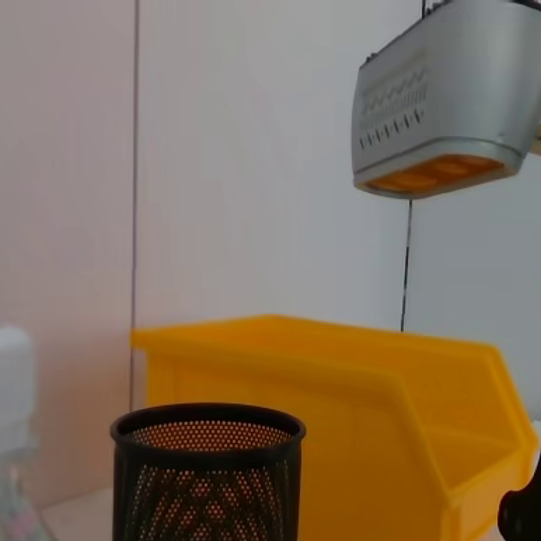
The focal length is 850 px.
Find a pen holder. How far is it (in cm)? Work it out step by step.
Pixel: (202, 540)
Edges: (112, 538), (297, 538)
Span in pixels = 297 - 112 = 185 px
Actual span ≈ 7.7 cm
Depth = focal length · actual span / span in pixels = 850 · 7.7 / 185 = 35.4 cm
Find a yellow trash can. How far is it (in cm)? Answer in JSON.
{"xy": [356, 435], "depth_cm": 44.8}
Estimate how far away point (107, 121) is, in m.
0.551
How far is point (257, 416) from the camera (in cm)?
40.9
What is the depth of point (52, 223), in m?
0.524
